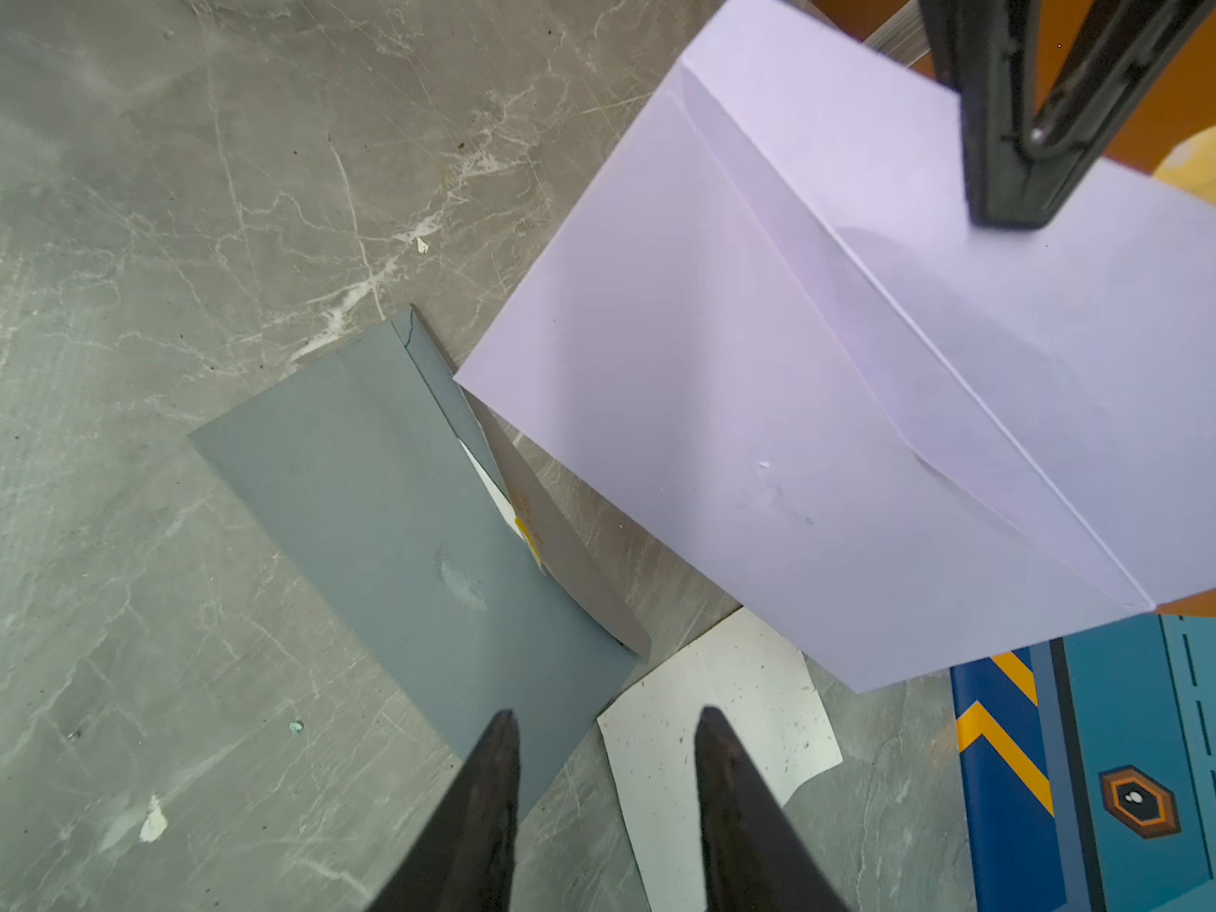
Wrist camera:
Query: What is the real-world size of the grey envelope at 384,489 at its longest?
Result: It measures roughly 222 mm.
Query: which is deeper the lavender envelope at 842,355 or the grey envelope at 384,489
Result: The grey envelope.
